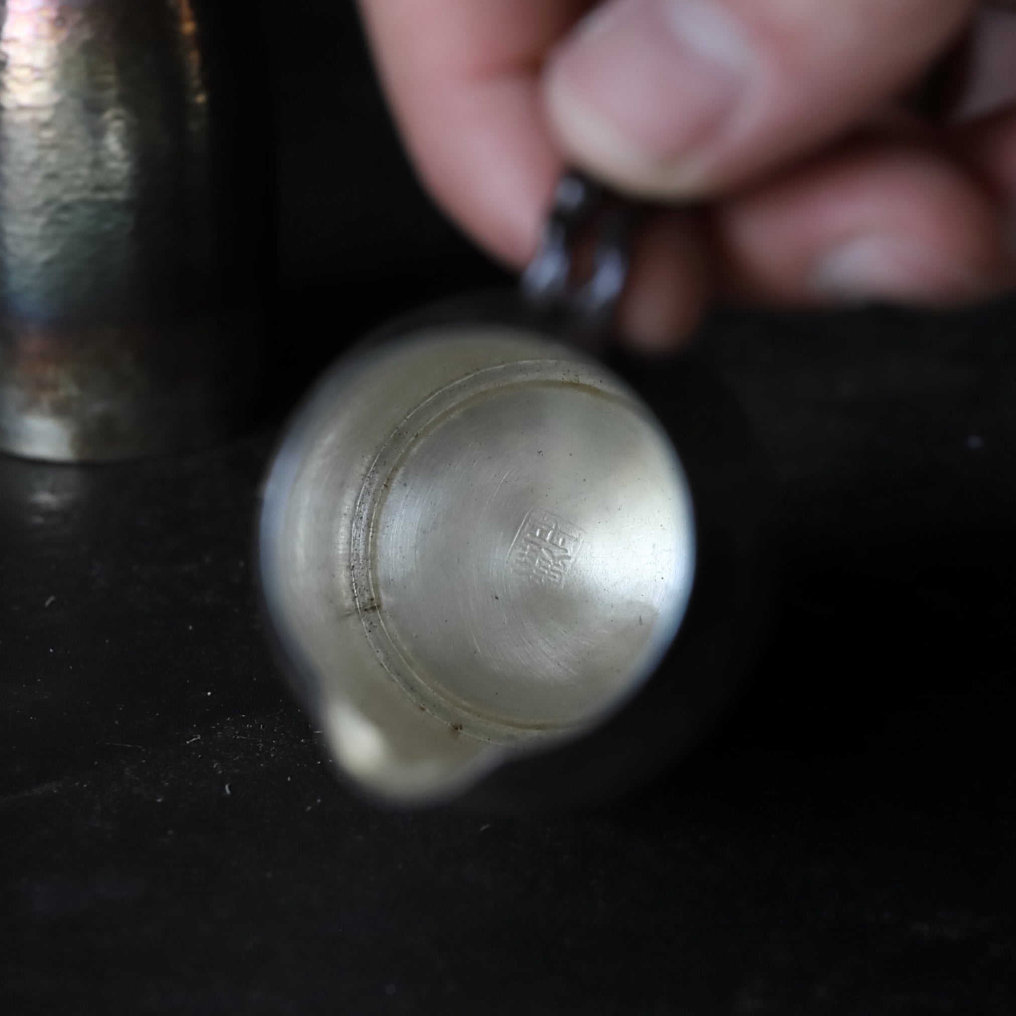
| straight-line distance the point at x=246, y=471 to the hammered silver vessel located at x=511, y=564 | 7.7 cm |
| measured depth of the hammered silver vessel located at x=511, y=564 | 28.8 cm |
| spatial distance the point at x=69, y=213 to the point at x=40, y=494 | 4.4 cm |
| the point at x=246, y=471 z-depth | 35.0 cm |
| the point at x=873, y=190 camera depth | 24.8 cm |
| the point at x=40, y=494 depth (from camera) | 33.7 cm |
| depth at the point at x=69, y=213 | 32.6 cm |
